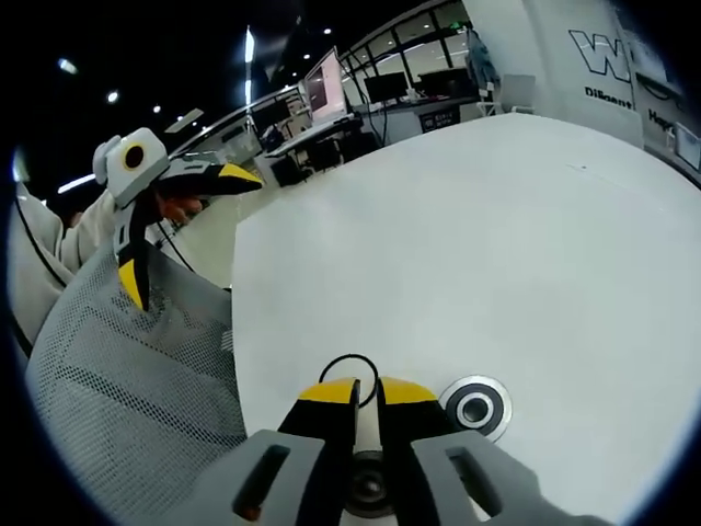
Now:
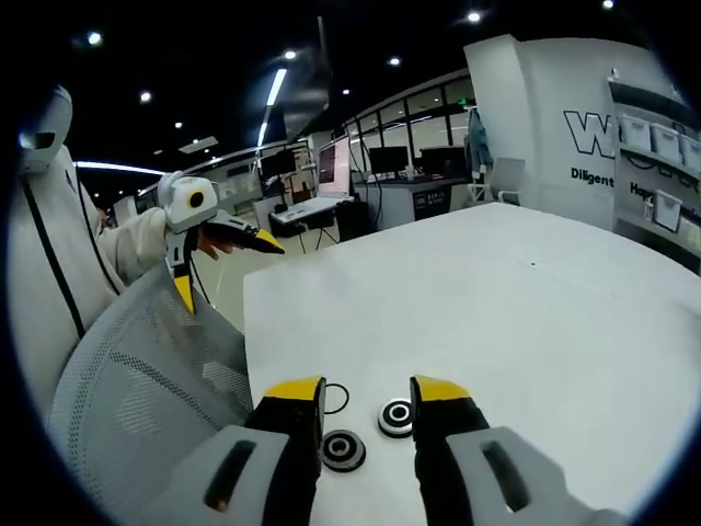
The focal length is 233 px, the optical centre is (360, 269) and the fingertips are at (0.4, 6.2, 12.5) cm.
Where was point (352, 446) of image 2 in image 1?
[383, 488]
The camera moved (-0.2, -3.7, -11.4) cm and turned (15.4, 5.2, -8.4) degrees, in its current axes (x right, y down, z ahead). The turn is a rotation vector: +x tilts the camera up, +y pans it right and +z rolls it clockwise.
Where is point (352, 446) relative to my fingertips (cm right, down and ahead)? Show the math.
Match in image 1: (383, 488)
Lens distortion: too large to triangulate
Depth by eye: about 16.3 cm
Right of the camera: about -0.8 cm
Down from the camera: about 15.8 cm
Offset = (right, down, depth) - fingertips = (-0.8, 15.8, 16.3) - (0.4, 6.2, 12.5) = (-1.2, 9.6, 3.8) cm
Would the fingertips close on that exact spot? no
